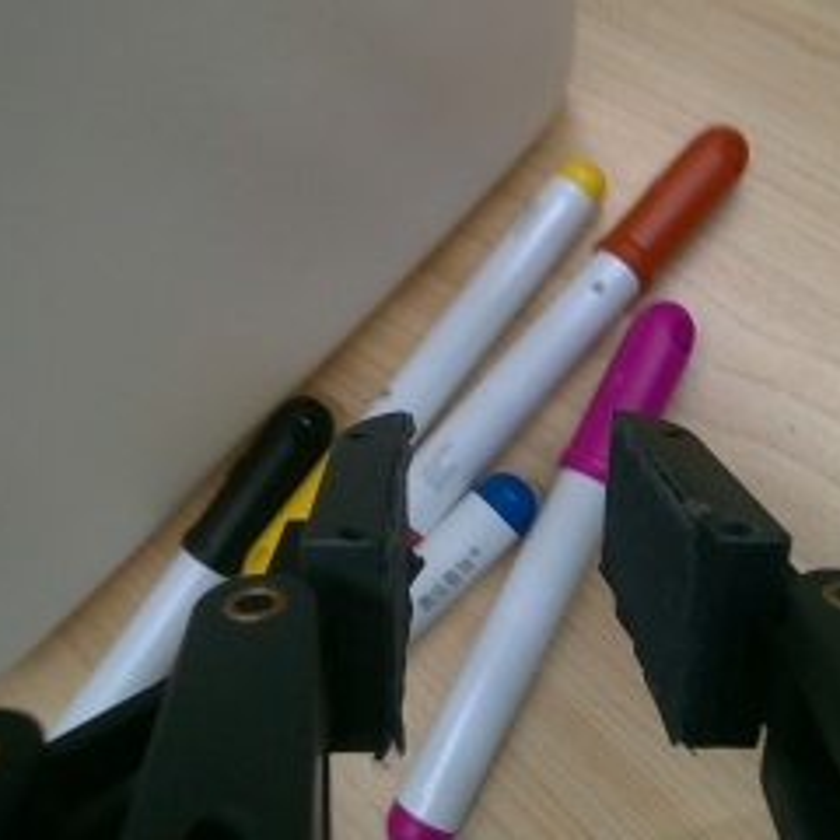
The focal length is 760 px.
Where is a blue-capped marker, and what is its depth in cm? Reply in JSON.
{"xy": [488, 519], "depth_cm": 16.8}
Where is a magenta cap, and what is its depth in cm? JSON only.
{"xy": [652, 351], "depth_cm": 17.2}
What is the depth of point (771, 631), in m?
0.07
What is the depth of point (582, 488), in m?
0.17
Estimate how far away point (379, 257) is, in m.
0.17
